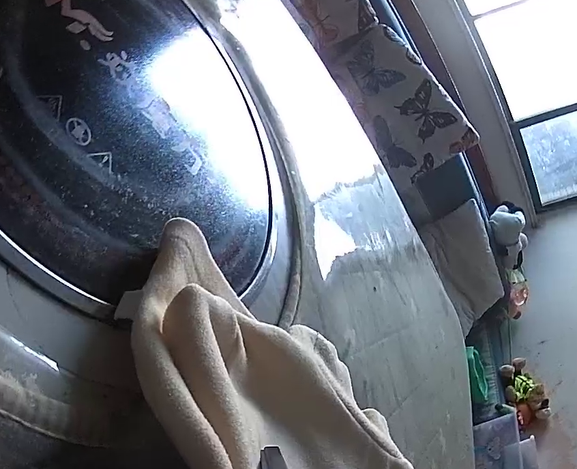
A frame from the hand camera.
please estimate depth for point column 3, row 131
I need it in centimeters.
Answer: 14.2 centimetres
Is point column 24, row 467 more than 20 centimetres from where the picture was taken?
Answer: No
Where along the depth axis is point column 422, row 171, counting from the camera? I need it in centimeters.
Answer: 195.7 centimetres
